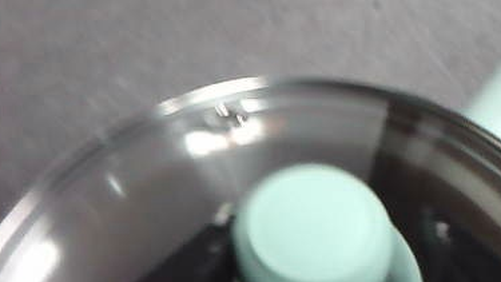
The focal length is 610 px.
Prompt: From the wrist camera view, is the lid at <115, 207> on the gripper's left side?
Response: Yes

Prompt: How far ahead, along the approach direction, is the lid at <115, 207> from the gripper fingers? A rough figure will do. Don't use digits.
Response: Forty-eight millimetres

